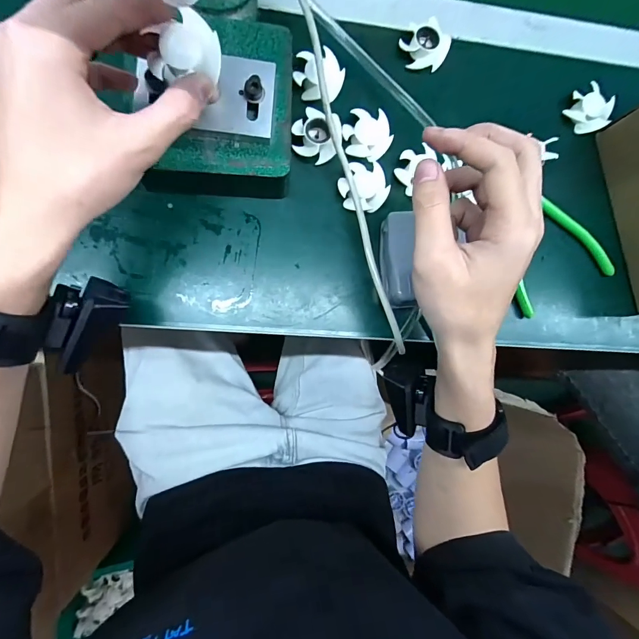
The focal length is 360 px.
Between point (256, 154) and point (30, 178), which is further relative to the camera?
point (256, 154)

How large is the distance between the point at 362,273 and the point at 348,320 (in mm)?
44

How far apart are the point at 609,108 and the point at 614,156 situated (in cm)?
5.0

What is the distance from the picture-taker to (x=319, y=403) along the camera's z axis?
0.52 meters

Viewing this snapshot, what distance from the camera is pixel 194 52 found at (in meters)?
0.22

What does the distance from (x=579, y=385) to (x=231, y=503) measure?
0.61 meters

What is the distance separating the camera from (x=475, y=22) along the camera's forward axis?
1.184 feet

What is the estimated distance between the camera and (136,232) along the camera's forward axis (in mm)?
309

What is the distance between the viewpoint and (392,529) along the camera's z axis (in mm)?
508

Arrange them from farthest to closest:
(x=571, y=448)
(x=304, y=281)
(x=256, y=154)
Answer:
(x=571, y=448) → (x=304, y=281) → (x=256, y=154)

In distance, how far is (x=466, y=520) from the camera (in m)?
0.30

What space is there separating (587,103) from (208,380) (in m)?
0.53

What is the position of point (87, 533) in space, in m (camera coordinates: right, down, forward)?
(-0.445, 0.411, 0.695)

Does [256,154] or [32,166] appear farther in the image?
[256,154]

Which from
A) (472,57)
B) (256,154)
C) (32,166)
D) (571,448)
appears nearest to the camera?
(32,166)

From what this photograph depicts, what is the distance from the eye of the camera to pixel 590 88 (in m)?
0.35

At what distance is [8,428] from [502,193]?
359 millimetres

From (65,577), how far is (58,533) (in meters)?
0.07

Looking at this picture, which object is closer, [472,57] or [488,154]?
[488,154]

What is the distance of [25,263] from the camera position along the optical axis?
195 mm

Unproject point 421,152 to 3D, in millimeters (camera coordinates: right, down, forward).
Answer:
(94, -153, 334)

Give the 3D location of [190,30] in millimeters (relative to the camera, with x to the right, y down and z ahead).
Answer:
(-78, -174, 219)

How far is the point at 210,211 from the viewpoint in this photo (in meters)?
0.32
